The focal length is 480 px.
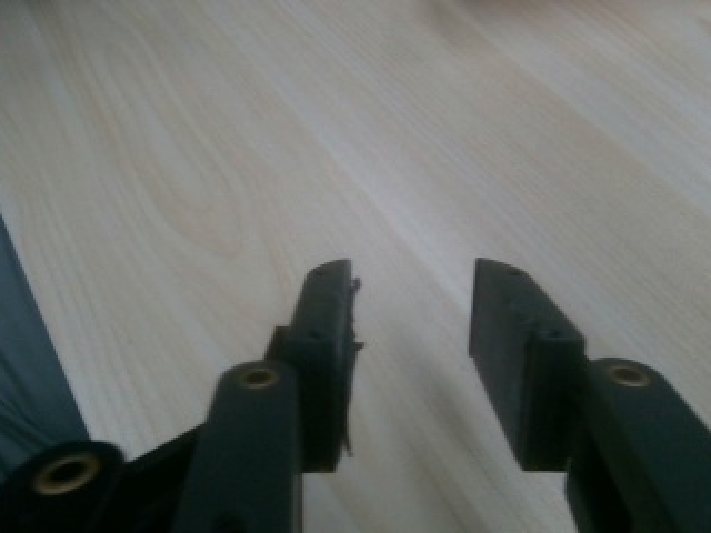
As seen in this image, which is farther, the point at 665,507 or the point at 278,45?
the point at 278,45

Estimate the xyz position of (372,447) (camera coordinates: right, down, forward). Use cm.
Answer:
(0.5, 4.9, 13.1)

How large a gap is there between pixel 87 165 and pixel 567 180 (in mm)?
177

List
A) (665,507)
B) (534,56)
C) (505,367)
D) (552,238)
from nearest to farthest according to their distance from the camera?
(665,507), (505,367), (552,238), (534,56)

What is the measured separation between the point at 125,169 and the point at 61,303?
2.17 inches

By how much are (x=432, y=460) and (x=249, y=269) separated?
0.267 ft

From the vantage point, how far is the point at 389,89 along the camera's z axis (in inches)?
7.30

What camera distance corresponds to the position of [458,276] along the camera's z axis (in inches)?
5.83

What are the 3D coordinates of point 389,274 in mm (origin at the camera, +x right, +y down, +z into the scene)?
(11, 2, 152)

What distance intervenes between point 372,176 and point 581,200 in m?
0.069

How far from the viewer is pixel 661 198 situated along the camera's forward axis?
14.9 cm

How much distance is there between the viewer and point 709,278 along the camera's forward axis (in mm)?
136

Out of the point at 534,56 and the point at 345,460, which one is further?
the point at 534,56

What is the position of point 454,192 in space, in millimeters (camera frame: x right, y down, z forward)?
(33, -25, 161)

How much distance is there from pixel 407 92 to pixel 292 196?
0.200 ft

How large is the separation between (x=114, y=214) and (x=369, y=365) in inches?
4.31

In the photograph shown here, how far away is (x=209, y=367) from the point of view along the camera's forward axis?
0.147 m

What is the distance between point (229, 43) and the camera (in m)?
0.209

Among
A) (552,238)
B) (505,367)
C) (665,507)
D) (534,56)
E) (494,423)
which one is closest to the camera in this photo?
(665,507)

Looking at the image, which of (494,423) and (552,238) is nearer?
(494,423)

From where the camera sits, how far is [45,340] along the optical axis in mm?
220

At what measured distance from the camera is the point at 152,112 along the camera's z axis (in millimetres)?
197

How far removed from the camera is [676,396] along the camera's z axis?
6.3 centimetres
